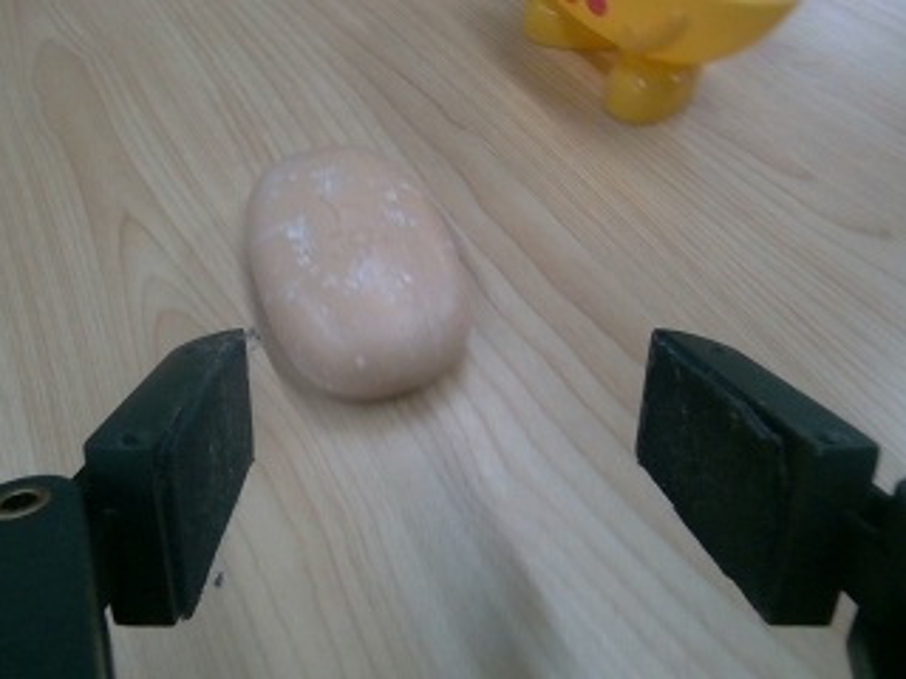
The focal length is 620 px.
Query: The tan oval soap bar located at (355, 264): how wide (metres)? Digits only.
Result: 0.057
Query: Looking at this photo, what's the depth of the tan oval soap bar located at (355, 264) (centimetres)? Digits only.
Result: 16.7
